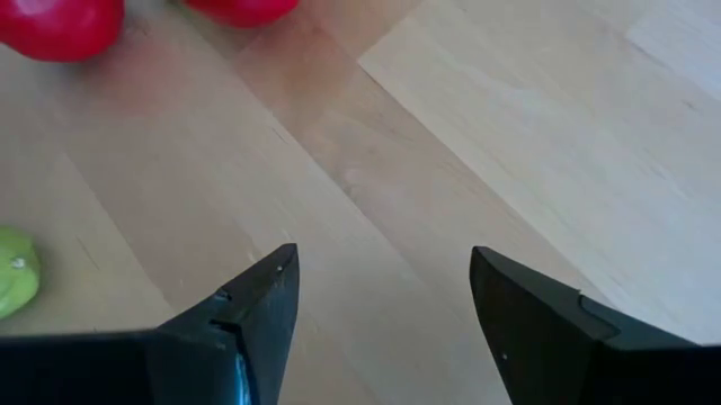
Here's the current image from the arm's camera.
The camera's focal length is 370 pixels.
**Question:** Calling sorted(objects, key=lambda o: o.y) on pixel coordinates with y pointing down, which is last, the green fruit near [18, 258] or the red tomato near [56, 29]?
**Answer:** the green fruit

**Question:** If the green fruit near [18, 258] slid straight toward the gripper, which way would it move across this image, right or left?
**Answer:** right

